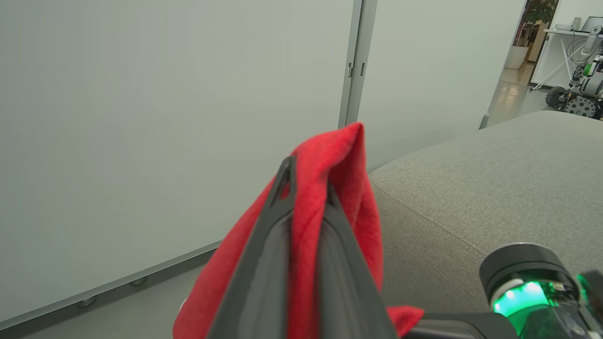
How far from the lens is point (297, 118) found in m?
0.674

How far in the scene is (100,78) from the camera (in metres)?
0.398

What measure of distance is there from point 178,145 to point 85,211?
0.197 meters

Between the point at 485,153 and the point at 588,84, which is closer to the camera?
the point at 485,153

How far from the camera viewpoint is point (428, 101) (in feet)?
3.278

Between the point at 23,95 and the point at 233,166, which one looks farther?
the point at 233,166

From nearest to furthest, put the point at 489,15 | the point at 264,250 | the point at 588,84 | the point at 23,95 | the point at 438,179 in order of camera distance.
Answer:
the point at 264,250, the point at 23,95, the point at 438,179, the point at 489,15, the point at 588,84

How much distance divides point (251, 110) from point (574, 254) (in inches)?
22.26

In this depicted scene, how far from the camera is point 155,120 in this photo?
47.8 cm

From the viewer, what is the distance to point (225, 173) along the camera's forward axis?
62.1cm

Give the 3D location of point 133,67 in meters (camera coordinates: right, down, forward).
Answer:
(-0.270, -0.163, 0.419)

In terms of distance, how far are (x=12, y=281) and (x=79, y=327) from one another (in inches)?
6.63

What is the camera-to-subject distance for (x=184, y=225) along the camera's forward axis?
617 mm

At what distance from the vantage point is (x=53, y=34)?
0.341 metres

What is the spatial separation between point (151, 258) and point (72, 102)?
1.190ft

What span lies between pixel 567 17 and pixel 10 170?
4.698 m

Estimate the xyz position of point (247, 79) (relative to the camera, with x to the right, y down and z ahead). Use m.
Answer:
(-0.109, -0.185, 0.548)

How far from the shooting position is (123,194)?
1.653ft

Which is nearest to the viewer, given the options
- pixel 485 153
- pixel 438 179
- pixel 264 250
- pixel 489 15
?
pixel 264 250

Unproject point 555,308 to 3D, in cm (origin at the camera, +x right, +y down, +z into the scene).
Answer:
(11.4, 6.3, 12.4)

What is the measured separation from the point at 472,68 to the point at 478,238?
975 millimetres

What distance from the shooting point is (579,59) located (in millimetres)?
2389
